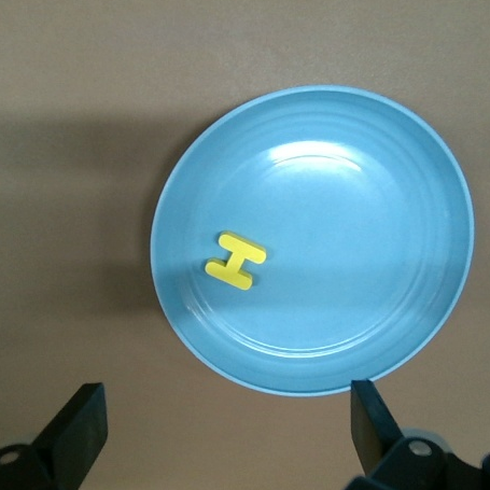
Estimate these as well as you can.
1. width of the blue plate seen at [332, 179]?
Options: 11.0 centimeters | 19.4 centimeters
19.4 centimeters
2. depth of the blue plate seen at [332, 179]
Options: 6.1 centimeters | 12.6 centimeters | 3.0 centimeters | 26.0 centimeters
26.0 centimeters
